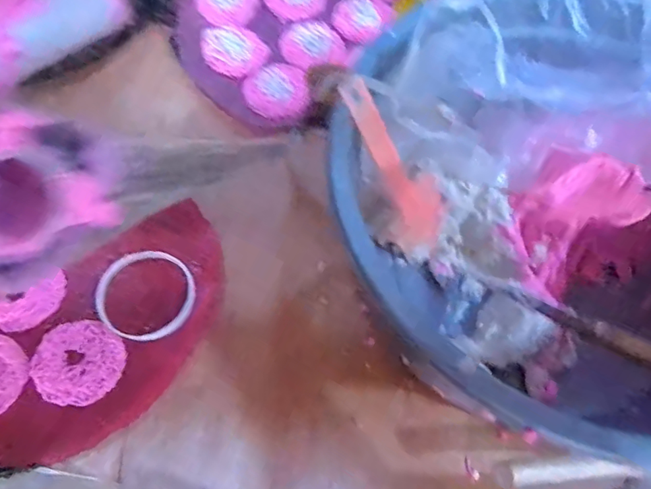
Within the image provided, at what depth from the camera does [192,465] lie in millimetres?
419

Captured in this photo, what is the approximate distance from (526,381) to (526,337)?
42 mm

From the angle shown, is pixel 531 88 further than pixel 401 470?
Yes

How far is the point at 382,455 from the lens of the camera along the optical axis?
0.444 m

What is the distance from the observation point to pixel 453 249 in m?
0.535

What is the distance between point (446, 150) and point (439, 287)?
142mm

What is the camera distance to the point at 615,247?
0.556 metres

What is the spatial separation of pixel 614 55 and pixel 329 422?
0.428 m

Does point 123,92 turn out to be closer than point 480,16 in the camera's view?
No

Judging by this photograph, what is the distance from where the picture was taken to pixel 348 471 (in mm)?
436

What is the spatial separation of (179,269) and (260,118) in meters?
0.211

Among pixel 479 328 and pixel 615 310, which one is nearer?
pixel 479 328

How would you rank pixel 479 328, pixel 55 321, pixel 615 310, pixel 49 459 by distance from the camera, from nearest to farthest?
pixel 49 459, pixel 55 321, pixel 479 328, pixel 615 310

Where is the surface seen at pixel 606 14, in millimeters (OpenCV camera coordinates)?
(257, -212, 491)

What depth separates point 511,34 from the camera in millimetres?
496

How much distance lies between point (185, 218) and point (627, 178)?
387 millimetres

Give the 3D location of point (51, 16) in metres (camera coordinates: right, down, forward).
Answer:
(-0.150, -0.123, 0.262)

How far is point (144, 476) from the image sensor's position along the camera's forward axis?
15.98 inches

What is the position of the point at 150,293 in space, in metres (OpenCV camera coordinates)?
(-0.168, 0.047, 0.456)

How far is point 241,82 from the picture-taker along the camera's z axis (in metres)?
0.590

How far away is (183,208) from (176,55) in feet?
0.679

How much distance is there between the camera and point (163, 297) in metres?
0.456

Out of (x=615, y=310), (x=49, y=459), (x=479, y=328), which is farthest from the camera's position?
(x=615, y=310)
